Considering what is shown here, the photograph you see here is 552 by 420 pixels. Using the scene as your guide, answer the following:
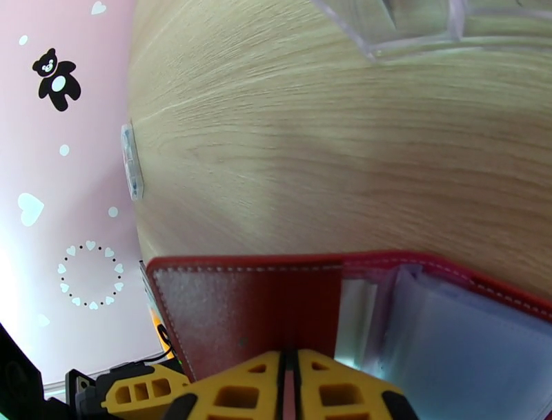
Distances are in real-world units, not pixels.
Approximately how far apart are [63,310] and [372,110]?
0.712 metres

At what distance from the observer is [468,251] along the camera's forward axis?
67mm

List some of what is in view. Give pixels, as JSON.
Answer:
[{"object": "grey transparent pockets", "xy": [455, 338]}]

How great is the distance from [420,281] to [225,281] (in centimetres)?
5.7

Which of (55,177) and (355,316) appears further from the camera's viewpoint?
(55,177)

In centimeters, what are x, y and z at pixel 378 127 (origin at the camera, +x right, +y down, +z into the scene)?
(2.9, -2.7, 8.3)

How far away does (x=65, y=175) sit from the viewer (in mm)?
439

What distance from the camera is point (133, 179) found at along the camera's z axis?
372 mm

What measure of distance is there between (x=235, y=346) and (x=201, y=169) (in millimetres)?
137

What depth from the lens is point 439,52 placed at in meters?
0.060

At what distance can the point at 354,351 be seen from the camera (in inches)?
3.75

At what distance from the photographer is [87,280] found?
514mm

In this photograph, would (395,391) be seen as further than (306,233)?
No

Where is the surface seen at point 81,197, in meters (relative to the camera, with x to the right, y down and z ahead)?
(-0.408, -0.038, 0.471)

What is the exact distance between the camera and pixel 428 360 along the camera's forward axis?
0.247ft

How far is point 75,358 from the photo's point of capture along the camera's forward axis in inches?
20.17

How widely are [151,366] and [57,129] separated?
20.67 inches

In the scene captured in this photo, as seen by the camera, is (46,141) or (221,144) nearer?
(221,144)
